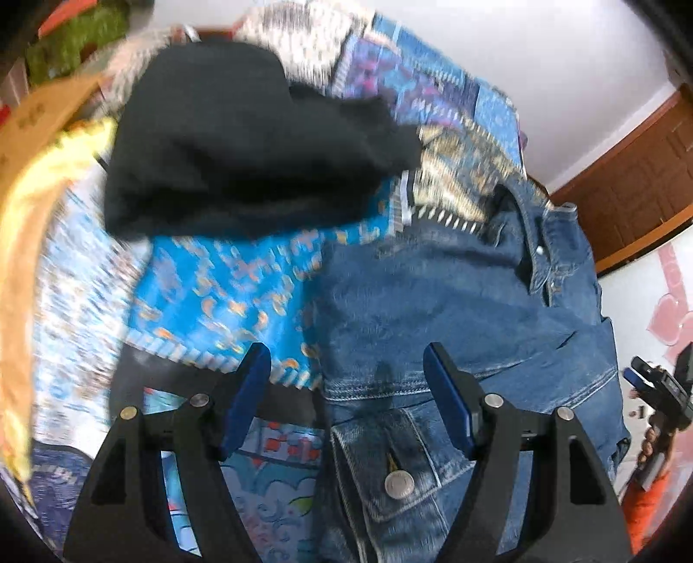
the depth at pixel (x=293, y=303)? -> 8.1 inches
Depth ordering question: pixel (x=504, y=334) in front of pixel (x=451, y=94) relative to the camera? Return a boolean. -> True
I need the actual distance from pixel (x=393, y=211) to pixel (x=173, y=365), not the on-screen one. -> 9.1 inches
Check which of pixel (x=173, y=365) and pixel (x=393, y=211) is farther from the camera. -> Pixel (x=393, y=211)
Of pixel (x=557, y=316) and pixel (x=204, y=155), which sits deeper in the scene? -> Pixel (x=557, y=316)
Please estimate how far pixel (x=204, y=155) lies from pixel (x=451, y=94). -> 20.1 inches
